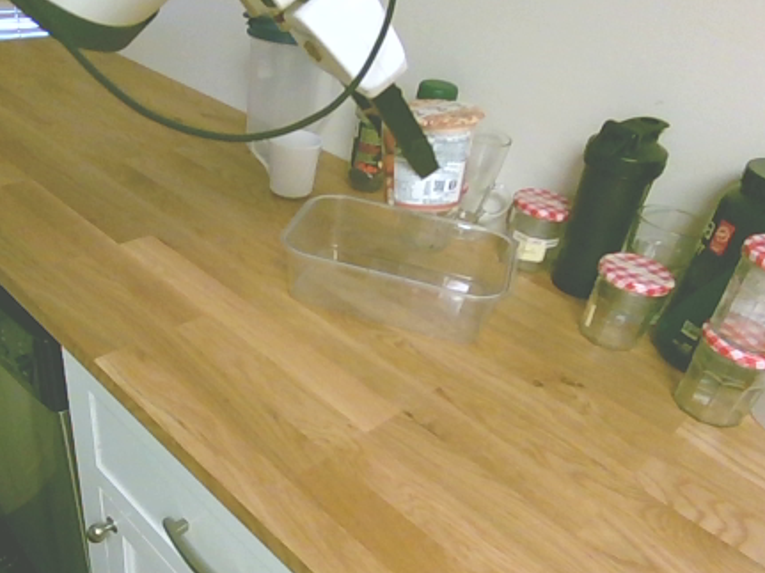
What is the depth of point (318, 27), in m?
0.444
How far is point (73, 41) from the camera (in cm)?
44.0
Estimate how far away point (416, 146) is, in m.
0.548
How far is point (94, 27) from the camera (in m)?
0.435
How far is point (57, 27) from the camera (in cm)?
43.0
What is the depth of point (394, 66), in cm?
45.8
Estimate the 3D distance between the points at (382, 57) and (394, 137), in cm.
9.1
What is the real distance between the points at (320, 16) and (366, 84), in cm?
5.1
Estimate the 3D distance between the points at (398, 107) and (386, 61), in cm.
7.2
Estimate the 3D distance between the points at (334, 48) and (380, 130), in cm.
16.5
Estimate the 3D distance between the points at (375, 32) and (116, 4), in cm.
16.2
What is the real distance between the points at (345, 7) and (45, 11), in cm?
18.4
